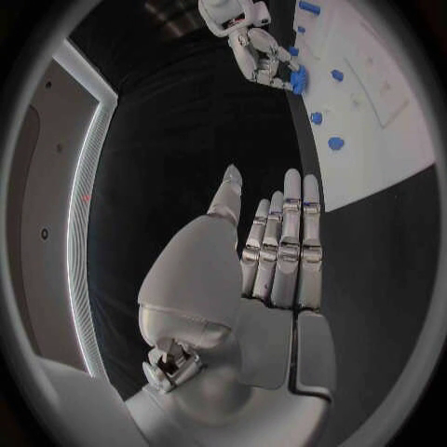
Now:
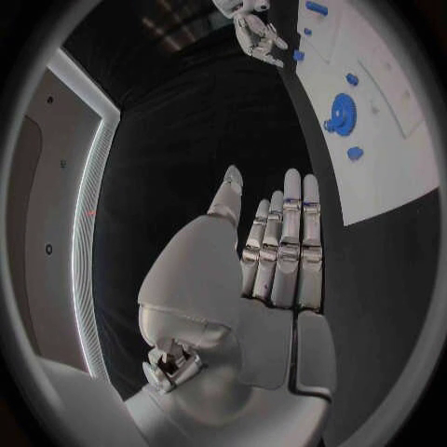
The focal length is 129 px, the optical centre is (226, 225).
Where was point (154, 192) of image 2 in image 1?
[149, 176]
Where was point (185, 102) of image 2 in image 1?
[184, 90]
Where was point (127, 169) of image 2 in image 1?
[123, 154]
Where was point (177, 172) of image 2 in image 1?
[173, 158]
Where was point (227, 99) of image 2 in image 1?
[225, 88]
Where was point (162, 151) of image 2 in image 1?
[159, 136]
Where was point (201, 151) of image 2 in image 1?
[197, 138]
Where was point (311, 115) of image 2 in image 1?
[301, 108]
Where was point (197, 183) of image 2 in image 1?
[192, 169]
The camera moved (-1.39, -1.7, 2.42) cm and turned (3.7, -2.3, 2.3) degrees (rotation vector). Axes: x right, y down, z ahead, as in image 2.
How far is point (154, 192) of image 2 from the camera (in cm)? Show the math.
In image 1: (149, 176)
Lens distortion: too large to triangulate
Depth by eye: about 83.3 cm
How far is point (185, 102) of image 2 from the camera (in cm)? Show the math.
In image 1: (184, 90)
Lens distortion: too large to triangulate
Depth by eye: about 95.2 cm
